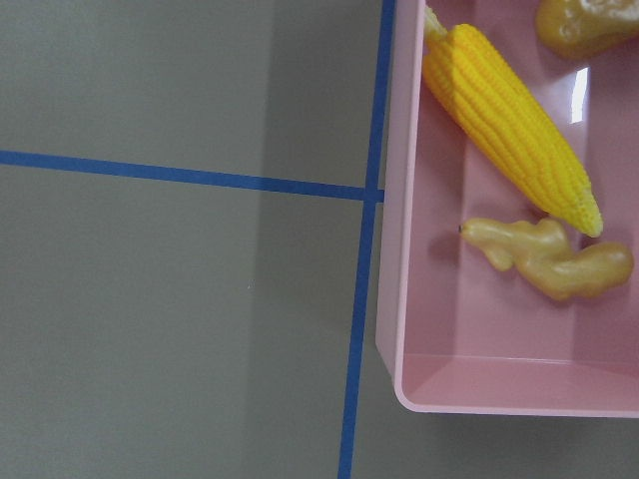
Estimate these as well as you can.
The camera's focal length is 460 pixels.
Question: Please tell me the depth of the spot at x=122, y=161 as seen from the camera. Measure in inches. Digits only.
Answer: 13.4

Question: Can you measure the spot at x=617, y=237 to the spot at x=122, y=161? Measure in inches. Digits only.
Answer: 15.3

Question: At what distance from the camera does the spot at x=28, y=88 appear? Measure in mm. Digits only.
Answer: 335

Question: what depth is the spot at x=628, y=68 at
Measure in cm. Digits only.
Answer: 37.5

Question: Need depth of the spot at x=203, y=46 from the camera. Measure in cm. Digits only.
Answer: 34.6

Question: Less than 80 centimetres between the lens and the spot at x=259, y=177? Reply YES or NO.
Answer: YES

